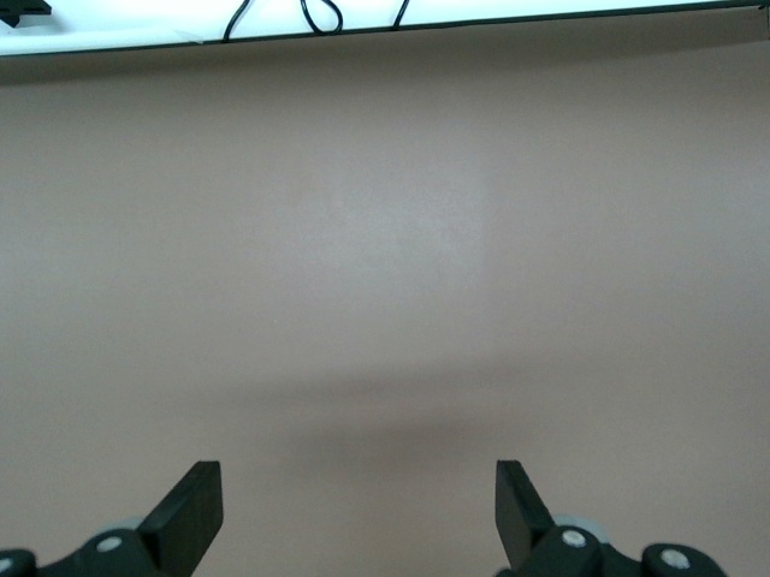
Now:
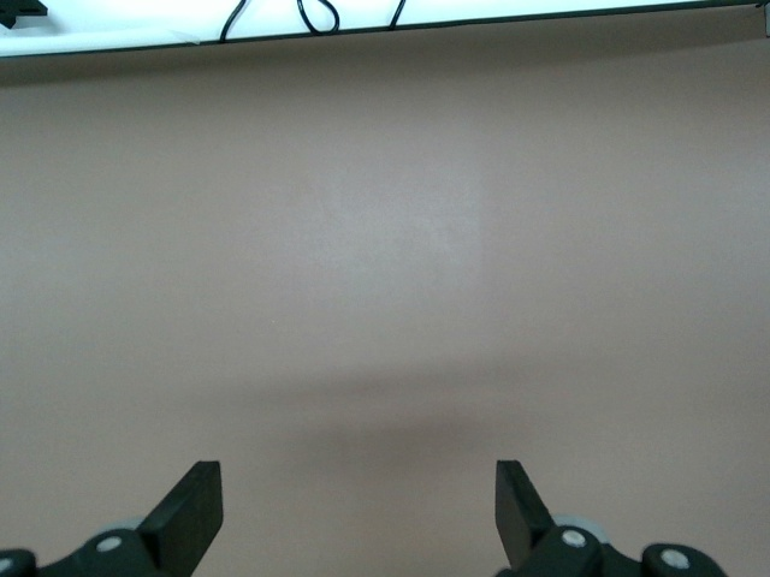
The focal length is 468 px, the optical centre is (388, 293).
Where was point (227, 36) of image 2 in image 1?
[231, 36]
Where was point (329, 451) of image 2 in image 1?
[330, 451]
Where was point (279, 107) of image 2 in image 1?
[282, 107]
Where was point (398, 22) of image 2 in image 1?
[402, 22]
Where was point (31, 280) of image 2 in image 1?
[34, 279]
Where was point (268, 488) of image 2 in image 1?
[270, 488]
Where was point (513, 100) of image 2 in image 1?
[516, 101]
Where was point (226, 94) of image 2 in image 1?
[230, 93]
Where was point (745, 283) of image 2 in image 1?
[747, 284]
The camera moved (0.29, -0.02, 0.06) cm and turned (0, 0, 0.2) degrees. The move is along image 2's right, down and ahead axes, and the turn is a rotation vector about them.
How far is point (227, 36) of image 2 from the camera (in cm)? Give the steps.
In image 1: (231, 36)
Lens distortion: small
Without the rotation = (231, 36) rotated by (0, 0, -0.2) degrees = (230, 37)
Disparity in x = 230 - 227 = 3 px, too small to triangulate
Depth: about 57.3 cm
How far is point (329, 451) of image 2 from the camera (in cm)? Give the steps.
In image 1: (330, 451)
Lens distortion: small
Without the rotation = (330, 451) rotated by (0, 0, -0.2) degrees = (331, 451)
Disparity in x = 331 - 329 = 2 px, too small to triangulate
Depth: about 60.3 cm
